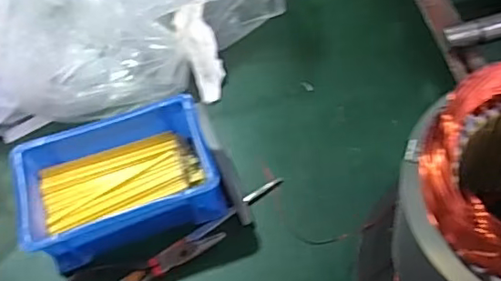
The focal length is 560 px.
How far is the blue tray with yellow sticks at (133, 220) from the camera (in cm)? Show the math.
Endpoints: (17, 225), (214, 158)
Physical size ~ 16.7 cm
Size in pixels = sqrt((214 - 17)**2 + (225 - 158)**2) = 208 px
Depth = focal length * physical size / size in pixels = 560 * 16.7 / 208 = 45.0 cm
